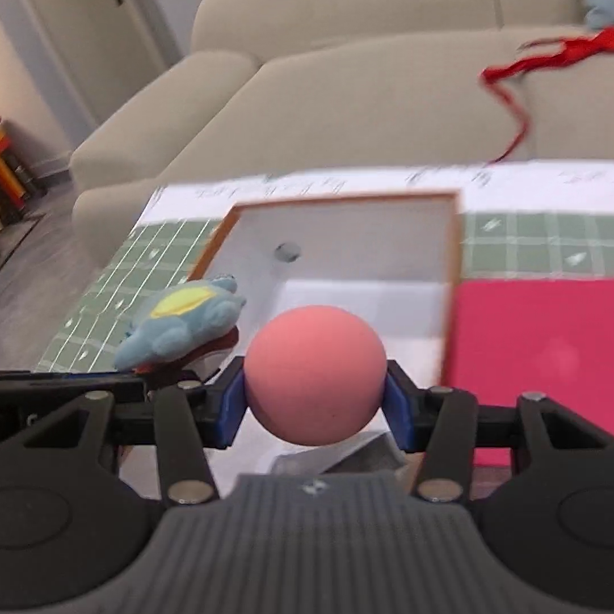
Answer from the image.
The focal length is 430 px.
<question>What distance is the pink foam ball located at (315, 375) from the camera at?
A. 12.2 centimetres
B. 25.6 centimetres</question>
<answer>A</answer>
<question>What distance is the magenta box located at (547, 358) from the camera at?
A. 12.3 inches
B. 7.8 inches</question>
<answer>B</answer>
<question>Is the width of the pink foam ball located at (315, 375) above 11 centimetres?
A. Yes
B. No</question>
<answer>B</answer>
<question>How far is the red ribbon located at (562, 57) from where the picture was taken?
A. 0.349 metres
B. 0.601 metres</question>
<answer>B</answer>
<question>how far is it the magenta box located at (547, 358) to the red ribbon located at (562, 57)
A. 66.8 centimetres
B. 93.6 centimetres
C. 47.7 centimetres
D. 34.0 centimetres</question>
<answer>A</answer>
